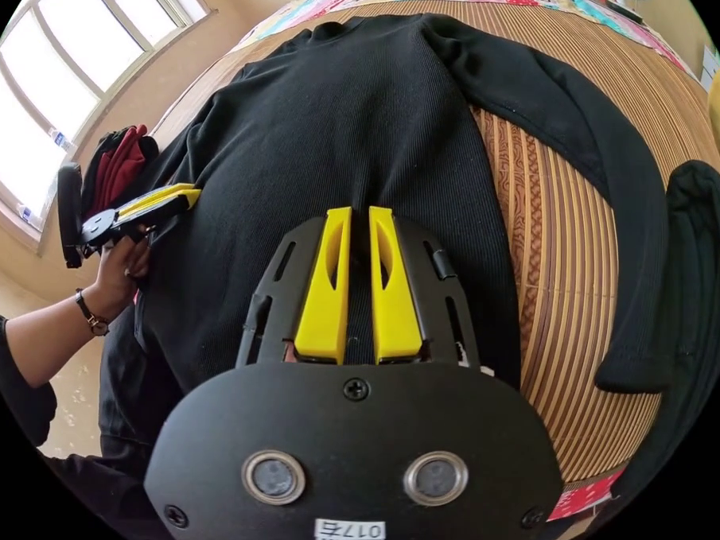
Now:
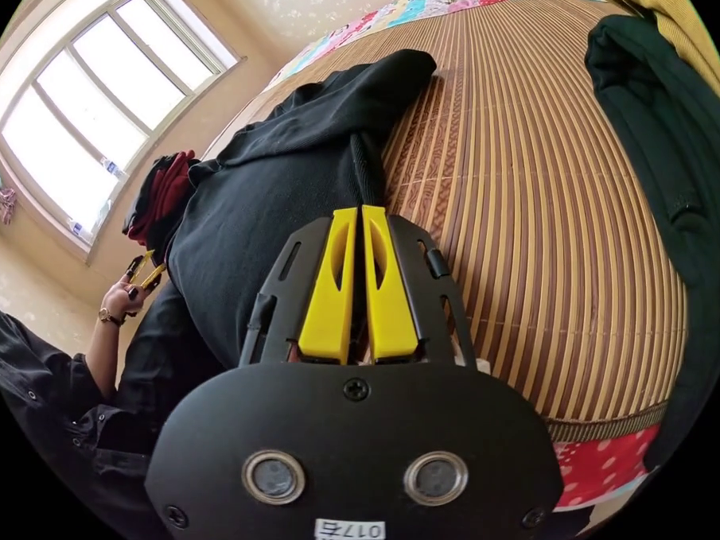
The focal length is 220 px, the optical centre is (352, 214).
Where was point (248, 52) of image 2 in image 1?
[220, 4]
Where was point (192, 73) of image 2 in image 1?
[155, 27]
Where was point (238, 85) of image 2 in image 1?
[204, 41]
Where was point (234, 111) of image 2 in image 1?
[197, 71]
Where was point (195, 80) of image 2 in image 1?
[157, 34]
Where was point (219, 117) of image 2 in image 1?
[179, 77]
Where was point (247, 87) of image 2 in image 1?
[213, 44]
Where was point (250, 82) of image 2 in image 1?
[218, 38]
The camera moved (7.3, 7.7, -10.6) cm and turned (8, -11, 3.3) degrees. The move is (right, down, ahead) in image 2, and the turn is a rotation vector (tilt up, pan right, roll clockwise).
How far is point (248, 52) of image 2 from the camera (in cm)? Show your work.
Same point in image 1: (220, 4)
Lens distortion: too large to triangulate
Estimated depth ≈ 169.1 cm
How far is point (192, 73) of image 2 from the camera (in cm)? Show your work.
Same point in image 1: (155, 27)
Lens distortion: too large to triangulate
Estimated depth ≈ 156.6 cm
